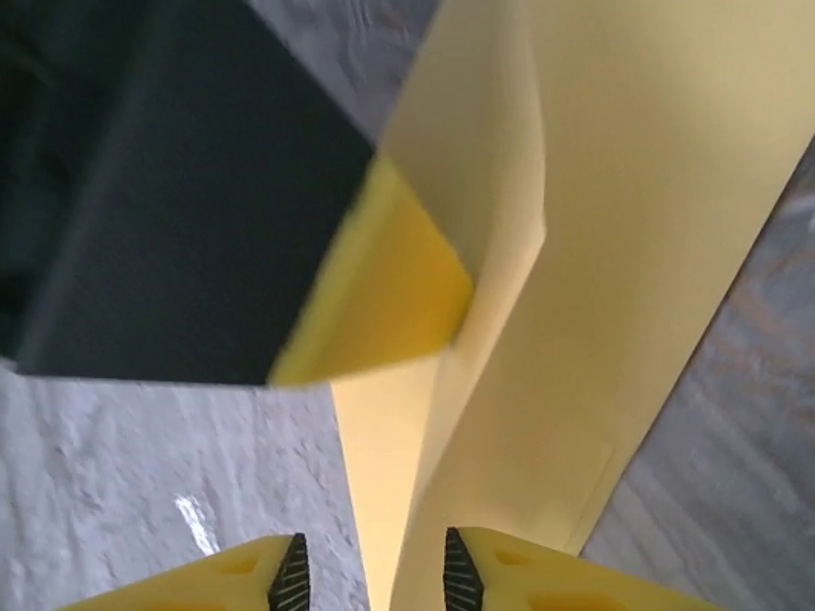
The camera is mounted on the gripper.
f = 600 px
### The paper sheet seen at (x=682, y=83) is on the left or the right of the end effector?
right

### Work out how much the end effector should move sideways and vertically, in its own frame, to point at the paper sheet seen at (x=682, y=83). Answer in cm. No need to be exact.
right: 6 / up: 7

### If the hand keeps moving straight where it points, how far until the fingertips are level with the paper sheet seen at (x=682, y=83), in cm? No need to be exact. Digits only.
6

